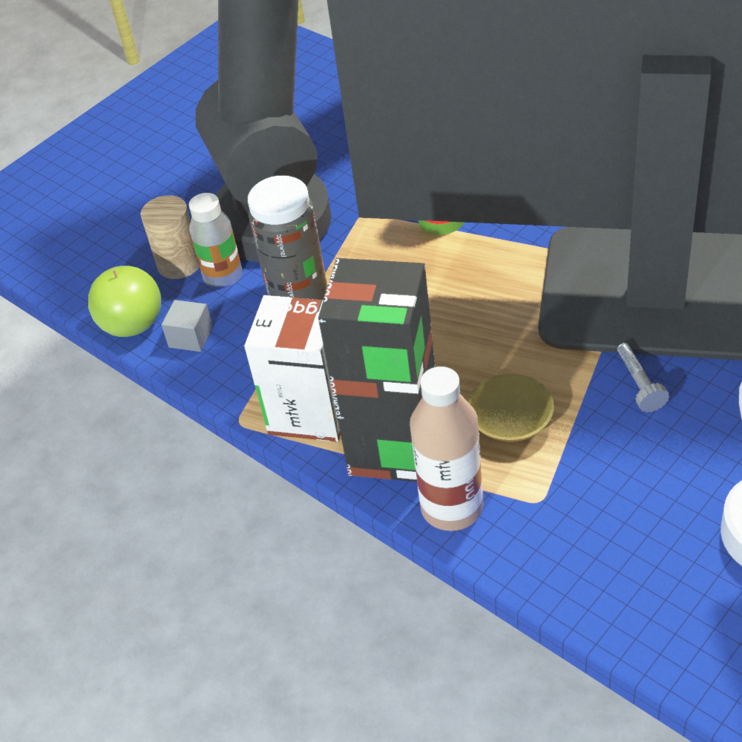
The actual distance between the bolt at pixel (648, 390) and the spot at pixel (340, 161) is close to forty-nine centimetres.
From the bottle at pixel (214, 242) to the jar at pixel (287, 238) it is eleven centimetres.
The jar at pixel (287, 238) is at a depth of one hundred nineteen centimetres.
